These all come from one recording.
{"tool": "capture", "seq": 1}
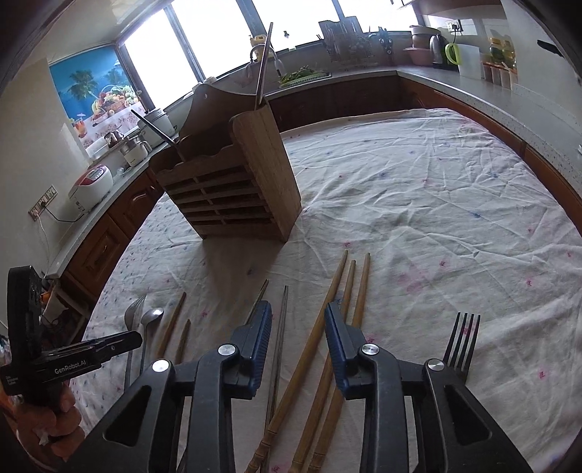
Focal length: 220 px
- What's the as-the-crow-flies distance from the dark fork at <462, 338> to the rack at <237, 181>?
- The dark fork at <462, 338> and the rack at <237, 181> sit about 0.230 m from each other.
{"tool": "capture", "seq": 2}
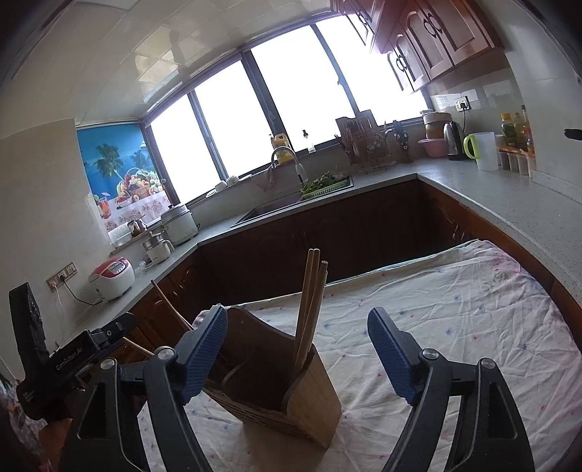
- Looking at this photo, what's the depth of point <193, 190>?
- From the viewpoint of this photo, point <193, 190> is 2.117 m away.
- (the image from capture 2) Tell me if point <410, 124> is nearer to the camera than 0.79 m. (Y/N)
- N
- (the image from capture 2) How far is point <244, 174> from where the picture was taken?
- The image puts point <244, 174> at a depth of 1.934 m.
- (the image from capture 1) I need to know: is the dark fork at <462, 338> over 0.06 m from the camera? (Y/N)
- Y
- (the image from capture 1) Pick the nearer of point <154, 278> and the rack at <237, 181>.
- For point <154, 278> versus the rack at <237, 181>, closer to the camera is the rack at <237, 181>.
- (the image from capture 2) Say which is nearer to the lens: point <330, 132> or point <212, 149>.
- Depth-wise, of point <330, 132> and point <212, 149>, the nearer is point <330, 132>.
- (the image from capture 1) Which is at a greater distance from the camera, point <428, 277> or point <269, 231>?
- Of point <428, 277> and point <269, 231>, the more distant from the viewpoint is point <269, 231>.
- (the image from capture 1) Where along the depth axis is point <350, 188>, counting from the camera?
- Looking through the camera, point <350, 188> is about 0.270 m away.
